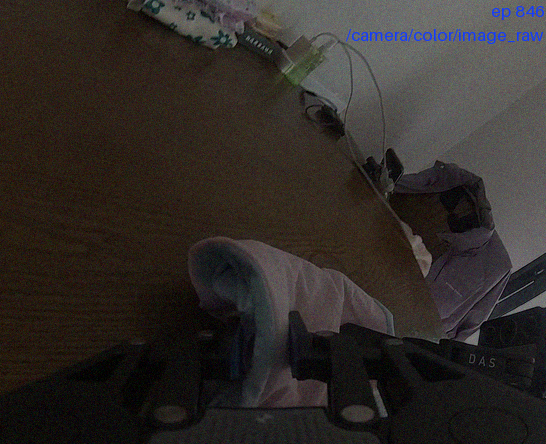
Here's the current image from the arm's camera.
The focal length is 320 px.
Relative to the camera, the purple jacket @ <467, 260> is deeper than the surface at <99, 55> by 22 in.
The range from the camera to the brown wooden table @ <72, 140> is 7 in.
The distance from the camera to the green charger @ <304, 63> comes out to 23 in.
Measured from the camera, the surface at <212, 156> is 10 in away.
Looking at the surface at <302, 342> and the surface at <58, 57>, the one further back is the surface at <58, 57>.
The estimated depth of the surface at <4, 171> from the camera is 5 in.
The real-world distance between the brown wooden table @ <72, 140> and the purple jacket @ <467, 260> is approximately 37 in.
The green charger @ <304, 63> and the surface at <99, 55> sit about 18 in from each other.
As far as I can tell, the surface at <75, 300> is 5 in from the camera.
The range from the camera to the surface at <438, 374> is 3 in.
